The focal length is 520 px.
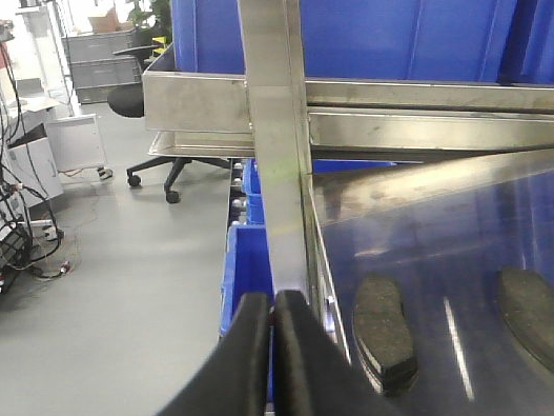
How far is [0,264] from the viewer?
72.86 inches

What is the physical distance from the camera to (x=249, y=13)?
1.767ft

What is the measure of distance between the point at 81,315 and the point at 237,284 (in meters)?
1.003

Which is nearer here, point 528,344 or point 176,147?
point 528,344

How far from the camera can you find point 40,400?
1433mm

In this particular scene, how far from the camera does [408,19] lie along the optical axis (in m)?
0.681

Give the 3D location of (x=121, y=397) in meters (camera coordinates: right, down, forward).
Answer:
(-0.421, 0.513, 1.419)

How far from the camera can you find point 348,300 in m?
0.389

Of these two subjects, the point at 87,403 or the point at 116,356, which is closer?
the point at 87,403

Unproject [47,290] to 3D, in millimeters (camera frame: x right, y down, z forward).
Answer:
(-855, 306, 1943)

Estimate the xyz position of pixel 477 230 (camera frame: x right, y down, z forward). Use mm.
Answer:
(178, 20, 466)

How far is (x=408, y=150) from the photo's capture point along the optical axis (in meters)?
0.627

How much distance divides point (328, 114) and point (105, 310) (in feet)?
4.706

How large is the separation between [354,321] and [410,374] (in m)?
0.051

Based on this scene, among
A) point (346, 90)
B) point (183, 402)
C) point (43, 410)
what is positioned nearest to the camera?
point (183, 402)

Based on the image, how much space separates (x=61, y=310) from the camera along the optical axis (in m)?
1.817

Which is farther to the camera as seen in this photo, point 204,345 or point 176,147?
point 204,345

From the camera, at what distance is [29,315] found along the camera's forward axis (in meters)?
1.807

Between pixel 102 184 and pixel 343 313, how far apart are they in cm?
270.5

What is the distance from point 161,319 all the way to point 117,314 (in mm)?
166

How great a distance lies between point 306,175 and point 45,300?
1.579m

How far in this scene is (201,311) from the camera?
173.5 centimetres

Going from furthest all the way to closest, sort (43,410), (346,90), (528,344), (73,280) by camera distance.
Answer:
1. (73,280)
2. (43,410)
3. (346,90)
4. (528,344)
